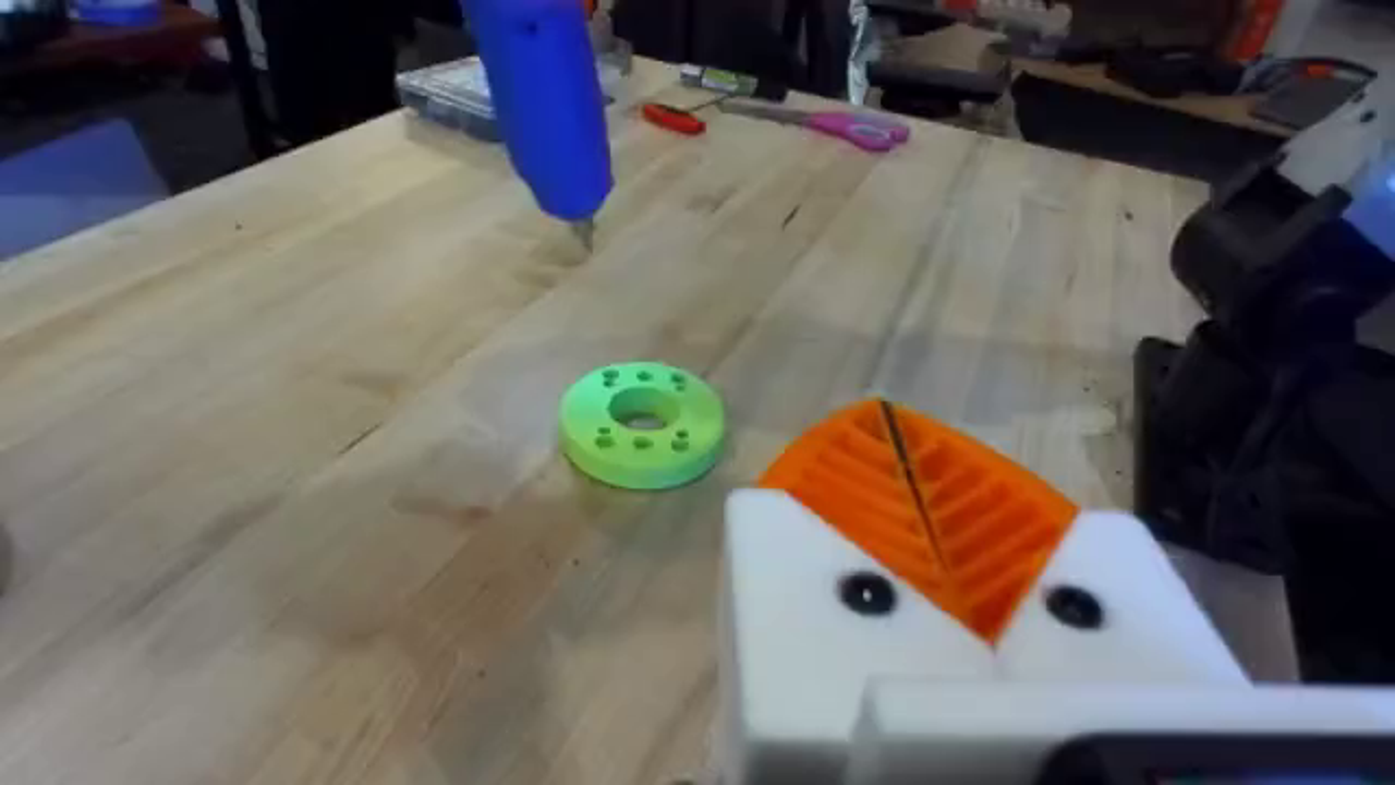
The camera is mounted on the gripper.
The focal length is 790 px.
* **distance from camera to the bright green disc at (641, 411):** 44 cm.
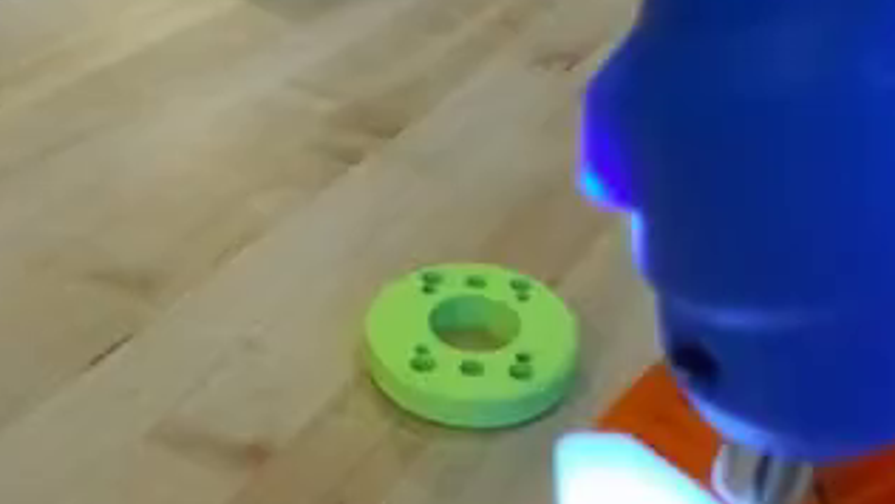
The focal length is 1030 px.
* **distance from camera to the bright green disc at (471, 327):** 44 cm.
